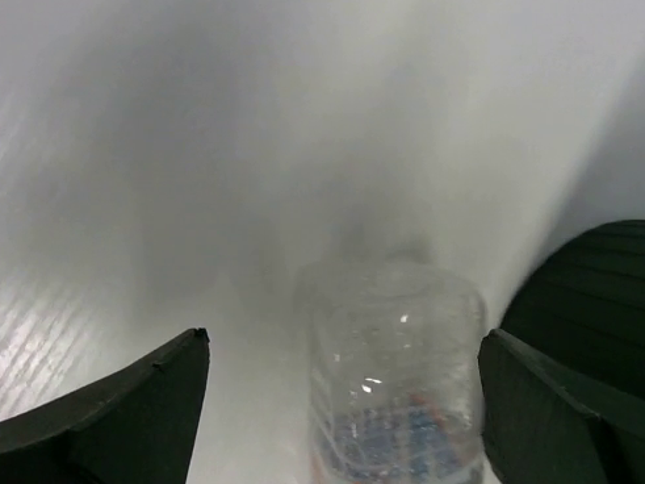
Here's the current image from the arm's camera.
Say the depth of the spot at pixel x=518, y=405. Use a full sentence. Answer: Measured from the camera, the spot at pixel x=518, y=405 is 4in away.
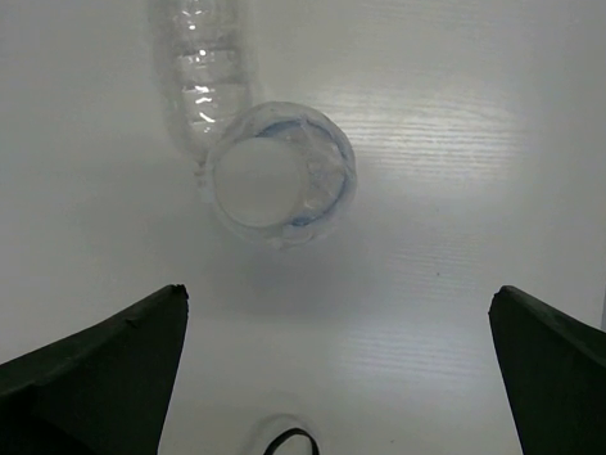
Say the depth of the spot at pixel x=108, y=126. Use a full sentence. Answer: Measured from the camera, the spot at pixel x=108, y=126 is 16in away.
